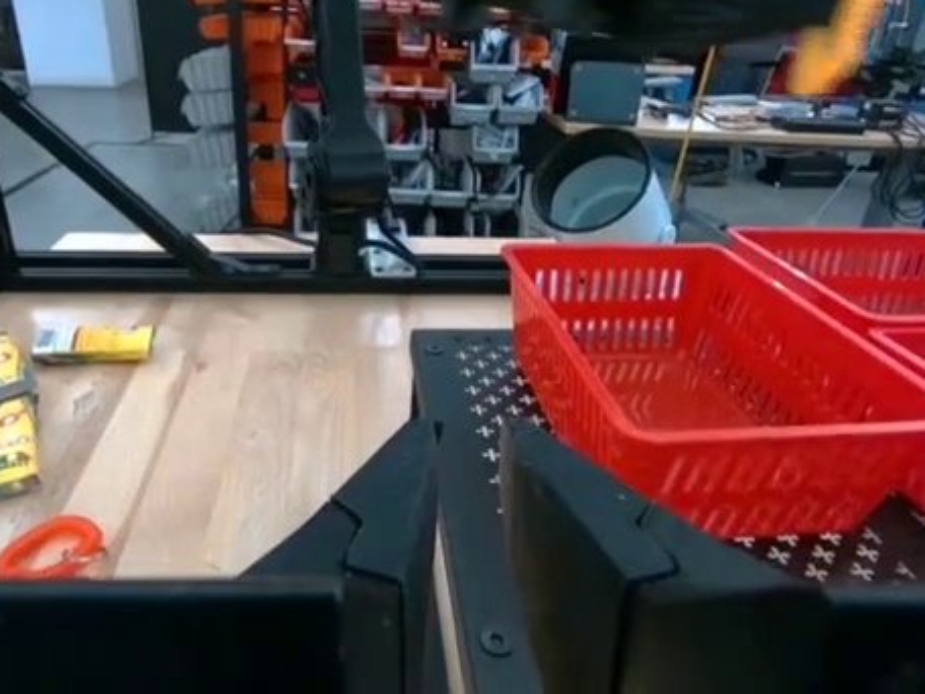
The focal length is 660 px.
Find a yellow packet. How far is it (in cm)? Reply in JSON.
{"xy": [69, 345], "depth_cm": 57.2}
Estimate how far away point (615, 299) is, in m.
0.324
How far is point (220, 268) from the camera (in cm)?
70.9
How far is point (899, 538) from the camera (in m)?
0.228
